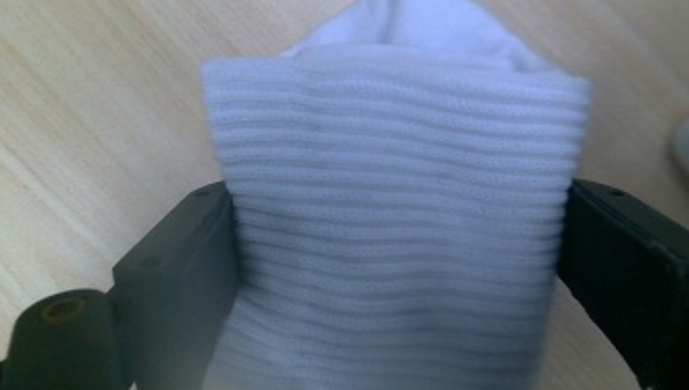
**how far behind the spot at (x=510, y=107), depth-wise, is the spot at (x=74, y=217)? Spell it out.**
fifty-two millimetres

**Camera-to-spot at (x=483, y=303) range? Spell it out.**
eighty-eight millimetres

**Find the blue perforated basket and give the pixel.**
can't see any blue perforated basket

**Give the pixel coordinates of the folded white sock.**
(x=391, y=252)

